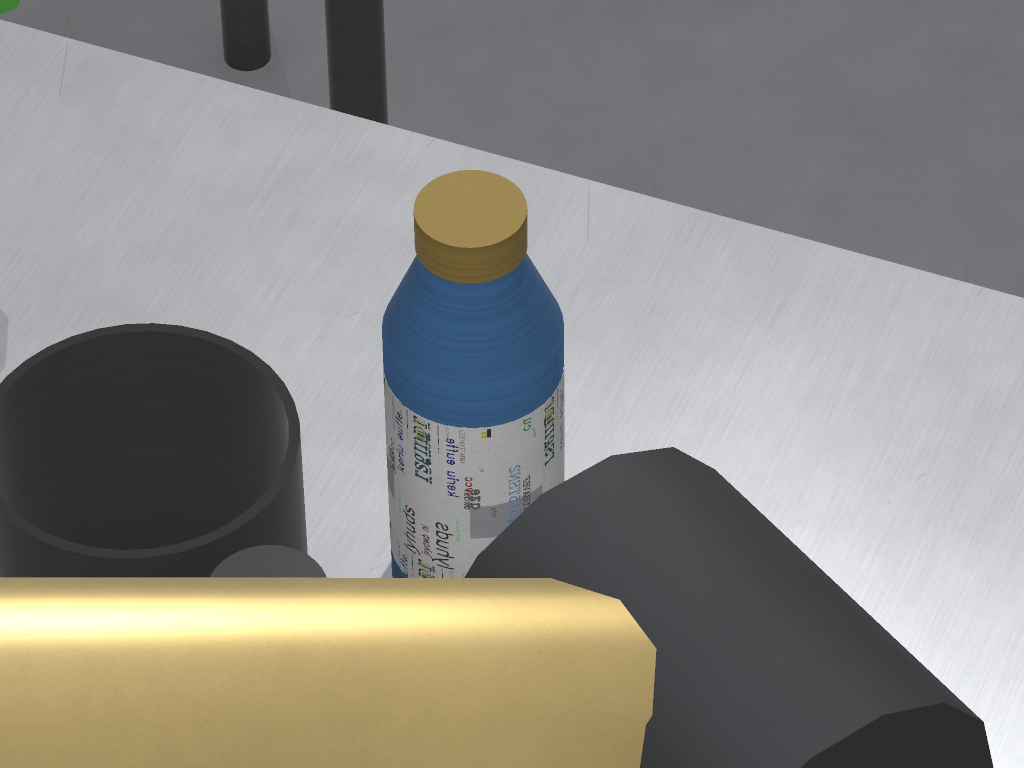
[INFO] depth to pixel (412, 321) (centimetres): 120
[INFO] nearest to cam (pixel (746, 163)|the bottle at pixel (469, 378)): bottle at pixel (469, 378)
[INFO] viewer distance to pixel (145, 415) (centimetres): 124
